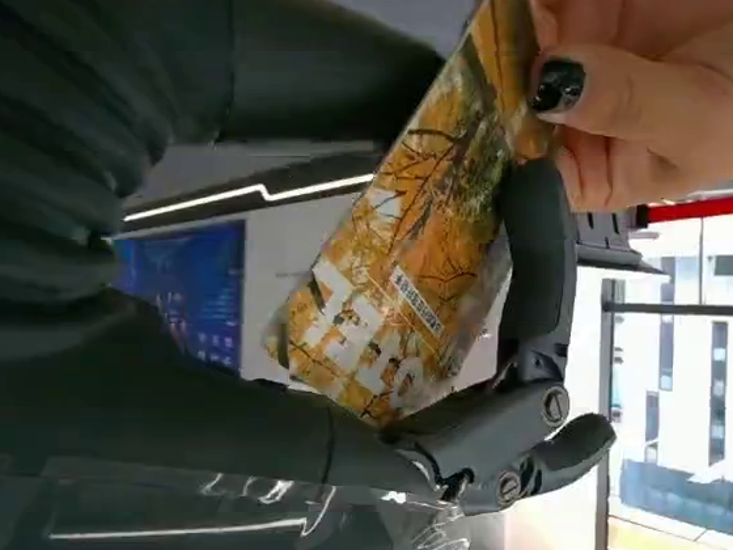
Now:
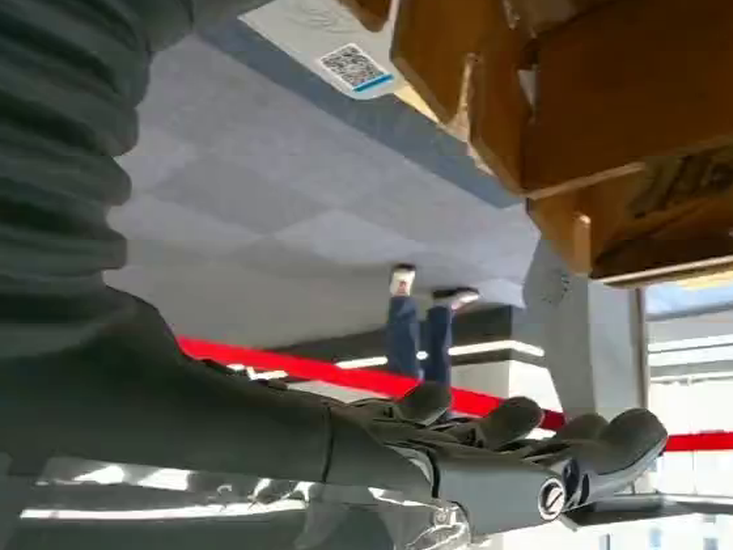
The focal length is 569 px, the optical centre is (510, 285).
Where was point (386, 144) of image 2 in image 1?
out of view
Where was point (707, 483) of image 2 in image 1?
[715, 295]
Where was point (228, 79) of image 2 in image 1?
out of view
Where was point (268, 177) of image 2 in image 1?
out of view
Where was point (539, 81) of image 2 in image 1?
out of view
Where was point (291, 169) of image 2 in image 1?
out of view
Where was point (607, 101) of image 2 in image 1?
out of view
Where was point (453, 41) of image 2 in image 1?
out of view
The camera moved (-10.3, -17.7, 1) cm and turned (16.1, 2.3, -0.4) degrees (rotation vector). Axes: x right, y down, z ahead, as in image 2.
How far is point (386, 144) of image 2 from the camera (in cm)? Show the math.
Match in image 1: out of view, so can't triangulate
Estimated depth ≈ 175.4 cm
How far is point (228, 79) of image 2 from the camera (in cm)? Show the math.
Match in image 1: out of view, so can't triangulate
Estimated depth ≈ 152.5 cm
